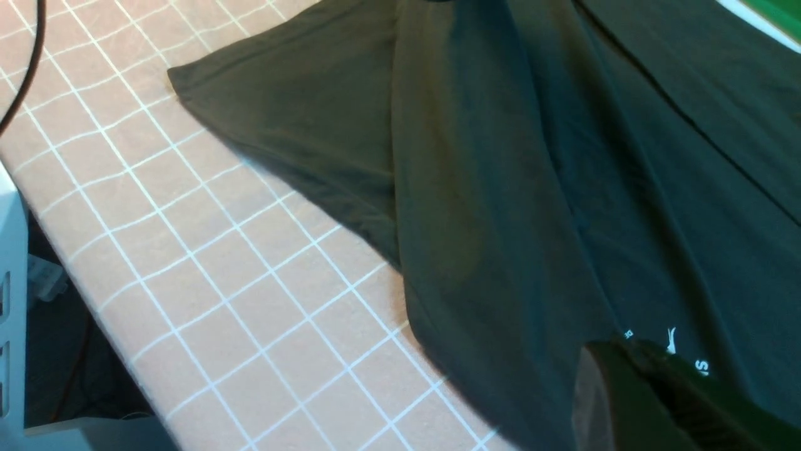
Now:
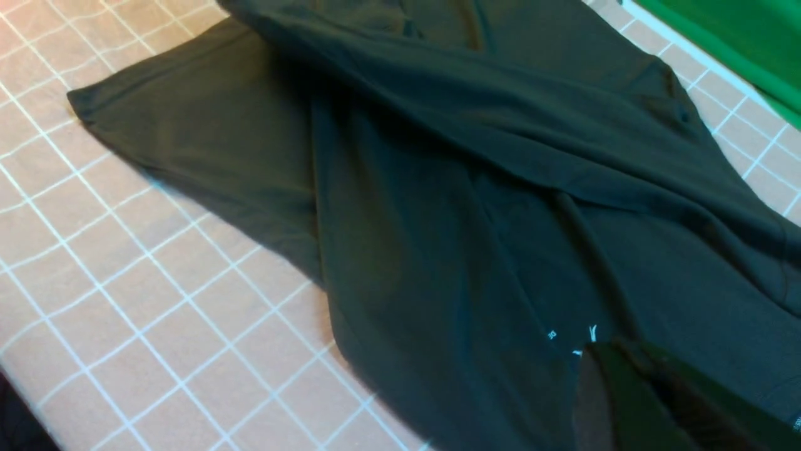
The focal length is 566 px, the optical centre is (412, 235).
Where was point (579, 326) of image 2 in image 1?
[658, 327]
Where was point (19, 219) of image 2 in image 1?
[120, 186]
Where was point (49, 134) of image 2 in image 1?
[149, 108]
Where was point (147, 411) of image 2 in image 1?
[229, 374]
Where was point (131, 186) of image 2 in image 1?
[223, 161]
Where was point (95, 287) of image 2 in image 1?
[186, 254]
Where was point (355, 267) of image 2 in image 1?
[431, 252]
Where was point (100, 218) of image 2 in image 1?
[193, 190]
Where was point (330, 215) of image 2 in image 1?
[409, 198]
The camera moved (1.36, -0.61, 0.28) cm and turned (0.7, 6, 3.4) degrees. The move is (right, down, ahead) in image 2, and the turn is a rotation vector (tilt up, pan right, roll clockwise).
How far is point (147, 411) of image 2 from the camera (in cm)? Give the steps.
Same point in image 1: (229, 374)
Lens distortion: small
Corrected for the turn = (229, 374) rotated by (-0.7, -6, -3.4) degrees = (170, 400)
Shift in x = 170 - 147 = 23 px
Pixels from centre = 170 - 412 = -242 px
Depth = (focal length × move right - pixels from centre × move ahead) / shift = (566 × 1.36 - (-242) × 0.28) / 23 = (769.76 - (-67.76)) / 23 = 837.52 / 23 = 36.4 cm
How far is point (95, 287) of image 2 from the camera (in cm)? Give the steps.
Same point in image 1: (186, 254)
Lens distortion: small
Corrected for the turn = (186, 254) rotated by (-0.7, -6, -3.4) degrees = (116, 278)
Shift in x = 116 - 95 = 21 px
Pixels from centre = 116 - 412 = -296 px
Depth = (focal length × move right - pixels from centre × move ahead) / shift = (566 × 1.36 - (-296) × 0.28) / 21 = (769.76 - (-82.88)) / 21 = 852.64 / 21 = 40.6 cm
